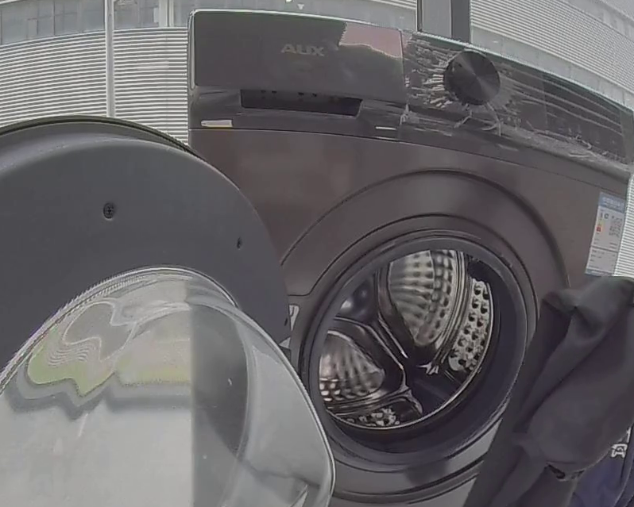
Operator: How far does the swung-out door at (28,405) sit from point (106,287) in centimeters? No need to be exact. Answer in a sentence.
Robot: The vector from point (106,287) to the swung-out door at (28,405) has a length of 7 centimetres.
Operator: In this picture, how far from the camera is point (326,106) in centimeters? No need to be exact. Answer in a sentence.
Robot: By my estimate, point (326,106) is 44 centimetres from the camera.
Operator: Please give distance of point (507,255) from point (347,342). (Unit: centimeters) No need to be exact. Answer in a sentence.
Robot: The Euclidean distance from point (507,255) to point (347,342) measures 37 centimetres.
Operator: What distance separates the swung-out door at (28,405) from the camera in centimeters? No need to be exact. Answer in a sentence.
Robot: By my estimate, the swung-out door at (28,405) is 15 centimetres from the camera.
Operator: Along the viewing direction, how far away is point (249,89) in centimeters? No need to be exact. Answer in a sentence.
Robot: From the viewpoint of this photo, point (249,89) is 41 centimetres away.
